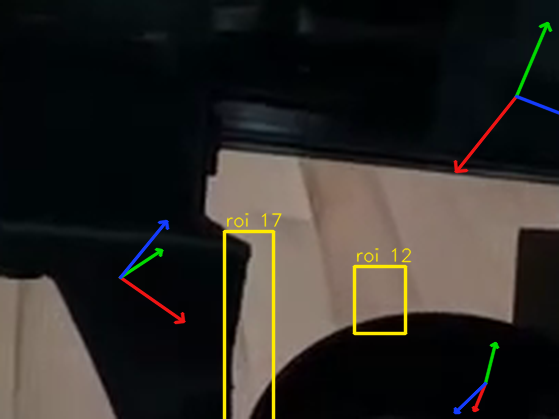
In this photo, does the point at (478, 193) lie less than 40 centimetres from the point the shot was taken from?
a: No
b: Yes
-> a
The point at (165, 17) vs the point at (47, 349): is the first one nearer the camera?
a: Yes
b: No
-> a
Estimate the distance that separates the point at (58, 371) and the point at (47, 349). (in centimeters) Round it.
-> 1 centimetre
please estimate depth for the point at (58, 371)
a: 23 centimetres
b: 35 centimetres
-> b
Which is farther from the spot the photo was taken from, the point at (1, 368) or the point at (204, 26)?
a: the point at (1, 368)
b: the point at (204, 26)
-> a
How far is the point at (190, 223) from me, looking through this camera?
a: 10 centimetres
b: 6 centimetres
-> a
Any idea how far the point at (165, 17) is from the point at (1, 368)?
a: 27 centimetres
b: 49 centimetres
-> a
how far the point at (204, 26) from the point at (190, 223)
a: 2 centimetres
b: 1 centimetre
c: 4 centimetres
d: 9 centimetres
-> a
